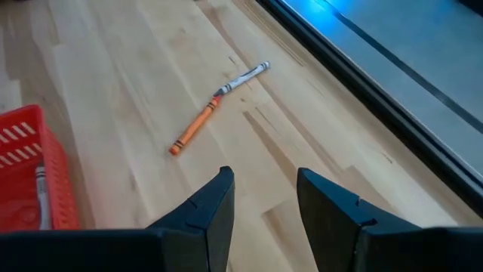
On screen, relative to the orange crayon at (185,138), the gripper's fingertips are lower.
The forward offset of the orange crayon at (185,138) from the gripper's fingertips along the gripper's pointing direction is 0.151 metres.
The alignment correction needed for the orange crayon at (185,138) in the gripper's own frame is 0.077 metres left and 0.039 metres down.
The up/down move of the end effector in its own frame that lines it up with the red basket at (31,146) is 0.036 metres down.
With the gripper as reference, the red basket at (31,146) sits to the left.
